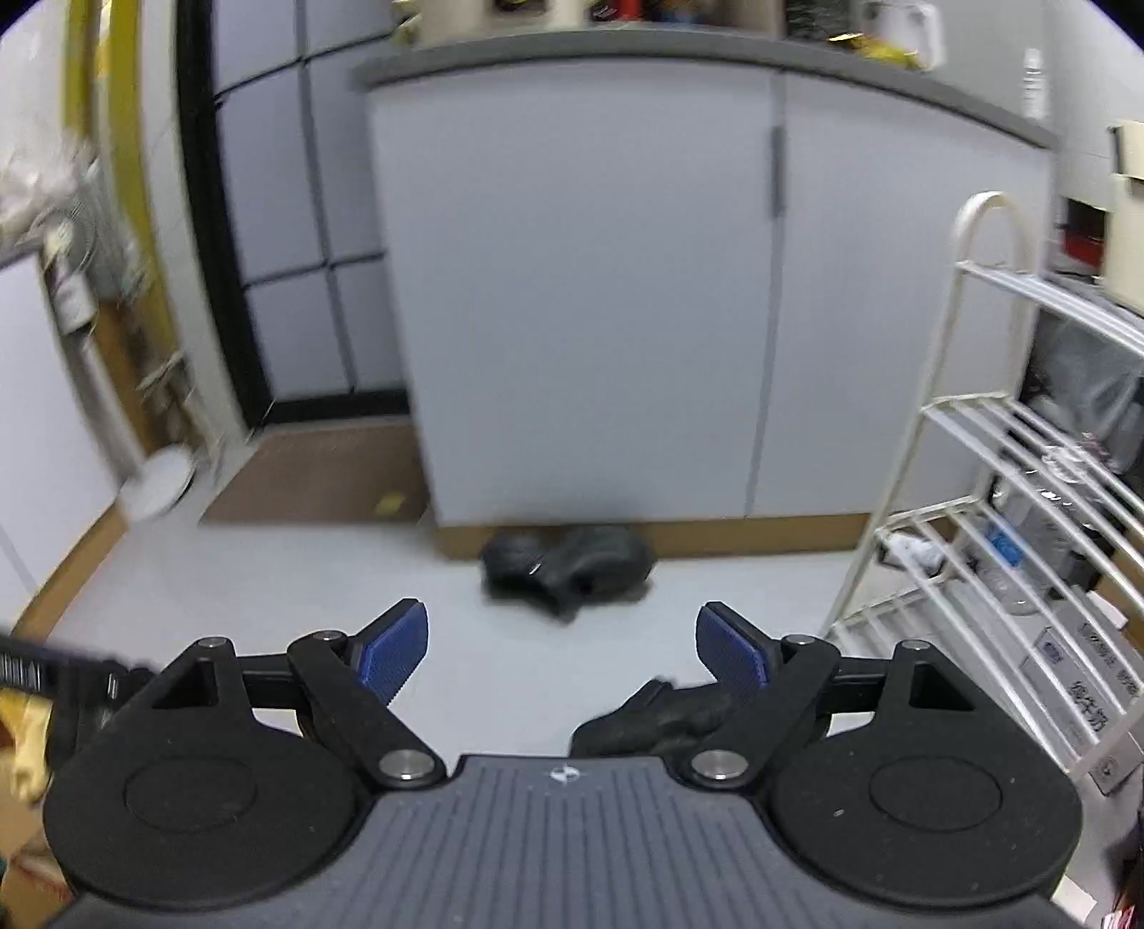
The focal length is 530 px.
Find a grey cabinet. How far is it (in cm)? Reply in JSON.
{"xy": [609, 286], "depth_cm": 61.0}
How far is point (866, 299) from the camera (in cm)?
58.7
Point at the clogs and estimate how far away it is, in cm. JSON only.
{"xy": [564, 564], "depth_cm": 74.9}
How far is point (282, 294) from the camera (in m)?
1.123
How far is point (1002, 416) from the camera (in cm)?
48.1
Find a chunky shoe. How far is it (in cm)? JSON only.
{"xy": [666, 713], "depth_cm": 52.8}
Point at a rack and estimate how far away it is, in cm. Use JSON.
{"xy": [954, 507], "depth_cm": 59.5}
